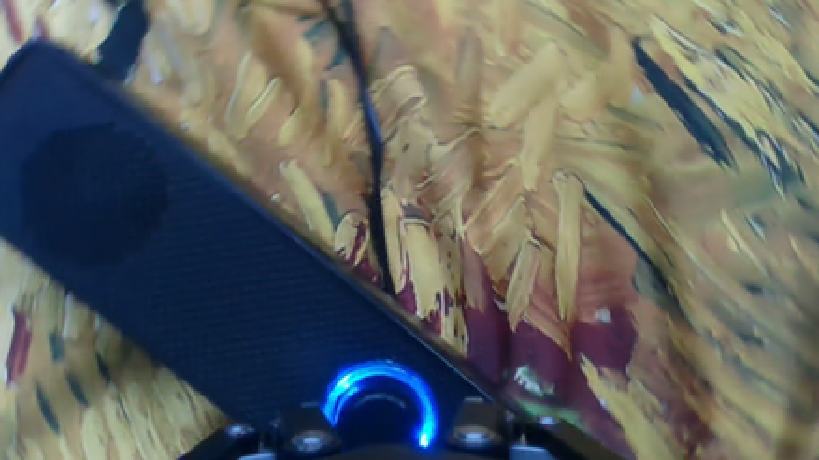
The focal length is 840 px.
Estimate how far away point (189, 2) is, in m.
0.317
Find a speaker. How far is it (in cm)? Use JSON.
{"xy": [191, 264], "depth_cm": 27.0}
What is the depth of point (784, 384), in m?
0.348
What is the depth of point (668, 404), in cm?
34.2
